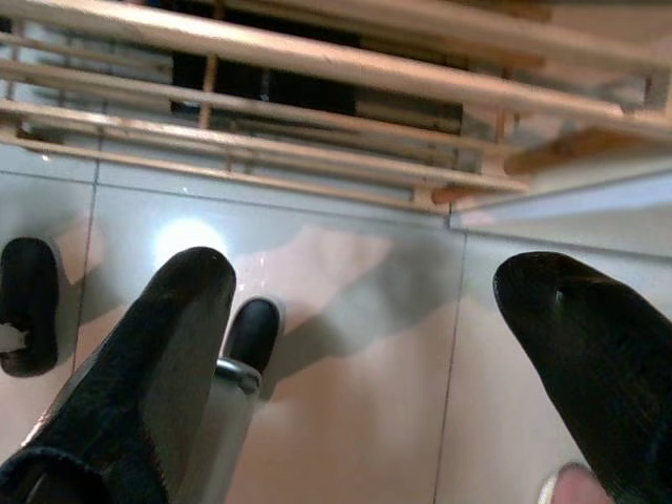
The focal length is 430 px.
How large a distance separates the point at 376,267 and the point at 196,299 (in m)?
0.572

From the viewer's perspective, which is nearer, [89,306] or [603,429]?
[603,429]

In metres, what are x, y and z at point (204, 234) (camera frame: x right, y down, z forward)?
(-0.190, -0.017, 0.613)

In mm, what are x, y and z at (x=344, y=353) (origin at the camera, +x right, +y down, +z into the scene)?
(14, 163, 644)

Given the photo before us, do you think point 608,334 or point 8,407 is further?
point 8,407

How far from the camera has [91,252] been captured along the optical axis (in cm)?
59.7

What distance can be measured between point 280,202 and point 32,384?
1.424ft

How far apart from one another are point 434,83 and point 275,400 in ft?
1.862

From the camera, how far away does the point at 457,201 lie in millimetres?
570

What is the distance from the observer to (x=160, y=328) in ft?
0.217

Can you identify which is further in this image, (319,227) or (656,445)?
(319,227)

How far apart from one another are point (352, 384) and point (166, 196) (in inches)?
15.43

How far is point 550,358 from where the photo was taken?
8.3 cm

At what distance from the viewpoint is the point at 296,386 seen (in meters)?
0.639

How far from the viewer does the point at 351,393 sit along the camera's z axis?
0.646 meters

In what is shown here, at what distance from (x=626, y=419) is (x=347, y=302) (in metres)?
0.581

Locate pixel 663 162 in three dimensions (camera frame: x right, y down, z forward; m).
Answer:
(0.186, -0.048, 0.238)

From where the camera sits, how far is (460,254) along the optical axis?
654mm

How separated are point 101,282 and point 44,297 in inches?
2.83

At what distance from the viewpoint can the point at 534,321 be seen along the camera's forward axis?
8.7 centimetres

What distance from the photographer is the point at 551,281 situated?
81mm
